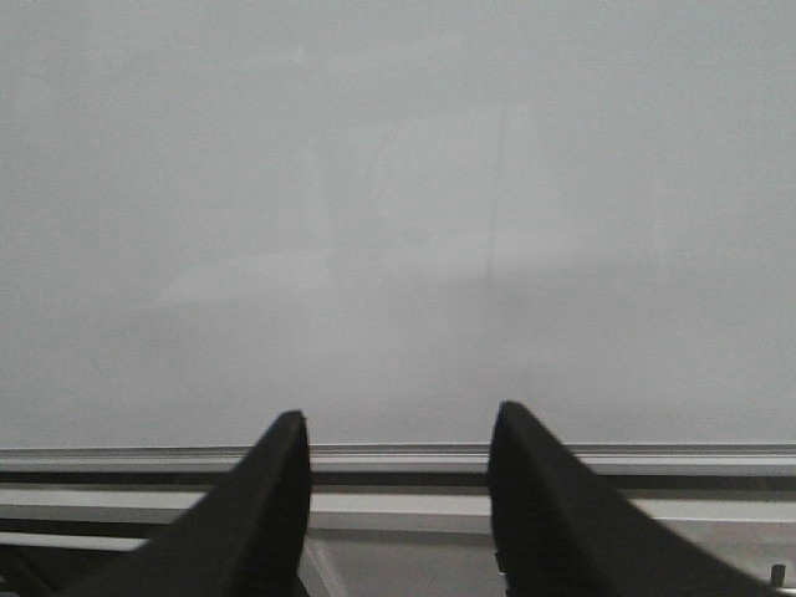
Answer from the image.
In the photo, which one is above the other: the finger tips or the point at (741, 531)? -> the finger tips
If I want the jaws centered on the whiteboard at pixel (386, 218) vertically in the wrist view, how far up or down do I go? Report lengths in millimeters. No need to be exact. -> up by 1 mm
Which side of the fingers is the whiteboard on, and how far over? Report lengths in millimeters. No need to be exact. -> left by 6 mm
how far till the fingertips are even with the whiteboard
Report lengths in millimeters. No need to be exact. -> approximately 178 mm
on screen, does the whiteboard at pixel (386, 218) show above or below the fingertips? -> above
